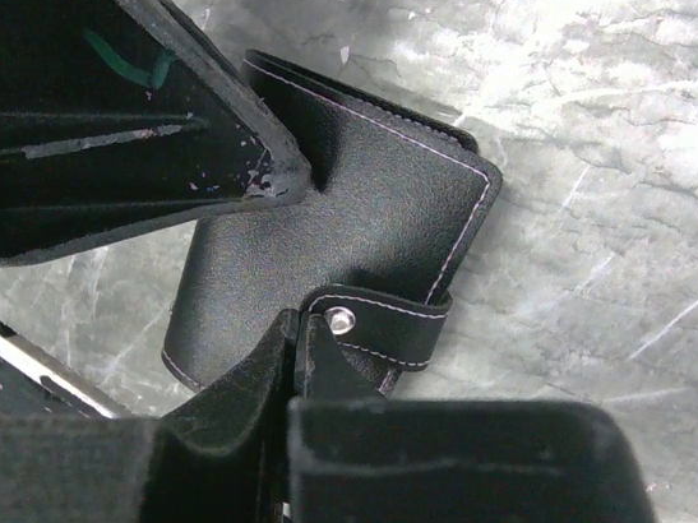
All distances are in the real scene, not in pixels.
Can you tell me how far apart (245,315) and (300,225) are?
3.6 cm

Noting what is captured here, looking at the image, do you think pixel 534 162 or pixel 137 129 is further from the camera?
pixel 534 162

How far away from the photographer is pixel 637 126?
0.14 m

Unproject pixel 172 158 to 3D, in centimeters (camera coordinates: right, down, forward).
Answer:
(-3.9, -2.3, 12.0)

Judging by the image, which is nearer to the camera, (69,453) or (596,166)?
(69,453)

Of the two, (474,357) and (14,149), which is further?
(474,357)

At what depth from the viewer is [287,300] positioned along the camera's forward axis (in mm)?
164

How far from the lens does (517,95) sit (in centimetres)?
14.4

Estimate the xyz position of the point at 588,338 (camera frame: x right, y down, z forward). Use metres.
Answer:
(0.065, 0.021, 0.154)

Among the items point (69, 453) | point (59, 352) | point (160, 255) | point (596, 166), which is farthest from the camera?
point (59, 352)

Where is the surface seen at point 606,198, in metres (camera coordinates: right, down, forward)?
(0.065, -0.016, 0.143)

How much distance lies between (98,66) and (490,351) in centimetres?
12.6

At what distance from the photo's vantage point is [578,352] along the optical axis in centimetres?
15.6

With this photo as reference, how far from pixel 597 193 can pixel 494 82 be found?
0.04m

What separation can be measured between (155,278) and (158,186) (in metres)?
0.09

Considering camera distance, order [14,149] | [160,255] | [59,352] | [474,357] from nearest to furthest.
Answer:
[14,149] → [474,357] → [160,255] → [59,352]

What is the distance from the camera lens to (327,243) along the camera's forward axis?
0.15 metres

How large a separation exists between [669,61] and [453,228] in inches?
2.46

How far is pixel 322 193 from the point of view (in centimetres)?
15.3

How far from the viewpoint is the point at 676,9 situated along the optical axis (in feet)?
0.42

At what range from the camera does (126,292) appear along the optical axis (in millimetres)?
211

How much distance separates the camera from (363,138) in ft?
0.48
